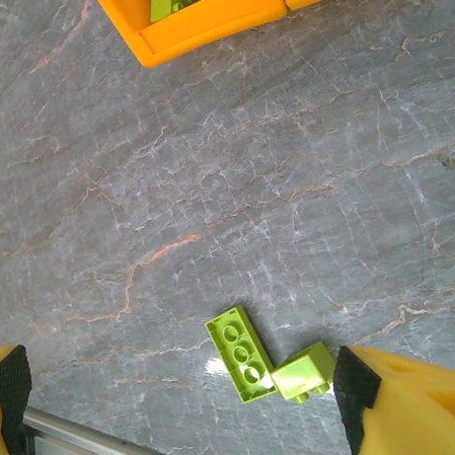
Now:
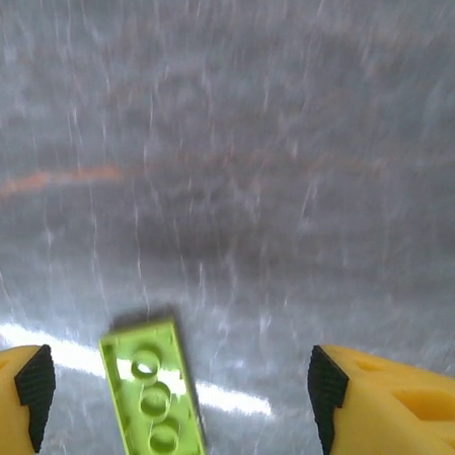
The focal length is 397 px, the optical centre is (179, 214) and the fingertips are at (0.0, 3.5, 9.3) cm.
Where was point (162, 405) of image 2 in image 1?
[245, 355]
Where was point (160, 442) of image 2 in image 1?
[251, 376]
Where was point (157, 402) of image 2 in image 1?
[243, 354]
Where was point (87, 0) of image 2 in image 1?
[161, 156]
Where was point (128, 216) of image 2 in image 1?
[207, 255]
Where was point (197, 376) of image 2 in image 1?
[264, 336]
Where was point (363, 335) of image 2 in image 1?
[356, 292]
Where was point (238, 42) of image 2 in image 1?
[231, 146]
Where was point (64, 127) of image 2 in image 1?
[168, 219]
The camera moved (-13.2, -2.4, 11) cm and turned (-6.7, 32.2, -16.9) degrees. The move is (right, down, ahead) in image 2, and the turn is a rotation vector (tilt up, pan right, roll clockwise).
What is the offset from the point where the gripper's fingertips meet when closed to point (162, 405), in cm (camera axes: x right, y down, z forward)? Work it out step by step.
Match in image 1: (245, 355)
Lens distortion: small
Corrected for the turn = (245, 355) rotated by (6.7, -32.2, 16.9) degrees = (-24, 294)
Parallax in x = -24 - 162 = -186 px
Pixels from centre = -24 - 179 = -203 px
Depth = (focal length · move right - pixels from centre · move ahead) / parallax = (397 · (-13.2) - (-203) · 11) / (-186) = (-5240.4 - (-2233)) / (-186) = -3007.4 / (-186) = 16.2 cm
Right of the camera = (x - centre x) · depth / focal length = (162 - 179) · 16.2 / 397 = -0.7 cm
Down from the camera = (y - centre y) · depth / focal length = (405 - 214) · 16.2 / 397 = 7.8 cm
Offset = (right, down, depth) - fingertips = (-0.7, 7.8, 16.2) - (0.0, 3.5, 9.3) = (-0.7, 4.3, 6.9) cm
Would the fingertips close on that exact spot? no
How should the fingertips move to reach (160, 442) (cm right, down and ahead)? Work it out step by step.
Match in image 1: (251, 376)
Lens distortion: small
Corrected for the turn = (251, 376) rotated by (6.7, -32.2, 16.9) degrees = (-24, 316)
Parallax in x = -24 - 160 = -184 px
Pixels from centre = -24 - 179 = -203 px
Depth = (focal length · move right - pixels from centre · move ahead) / parallax = (397 · (-13.2) - (-203) · 11) / (-184) = (-5240.4 - (-2233)) / (-184) = -3007.4 / (-184) = 16.3 cm
Right of the camera = (x - centre x) · depth / focal length = (160 - 179) · 16.3 / 397 = -0.8 cm
Down from the camera = (y - centre y) · depth / focal length = (442 - 214) · 16.3 / 397 = 9.4 cm
Offset = (right, down, depth) - fingertips = (-0.8, 9.4, 16.3) - (0.0, 3.5, 9.3) = (-0.8, 5.9, 7.0) cm
Would the fingertips close on that exact spot? no
